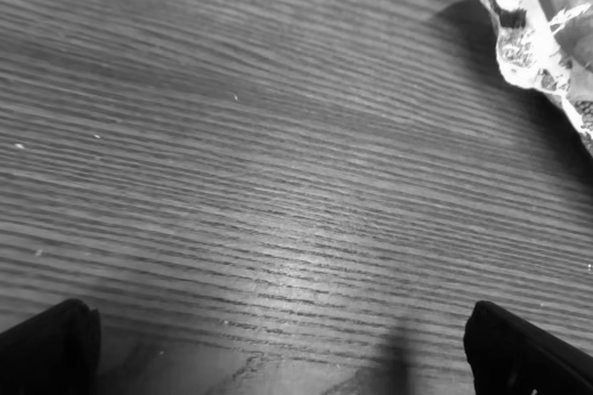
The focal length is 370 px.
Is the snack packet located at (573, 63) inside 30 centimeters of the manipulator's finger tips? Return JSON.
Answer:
{"answer": true}
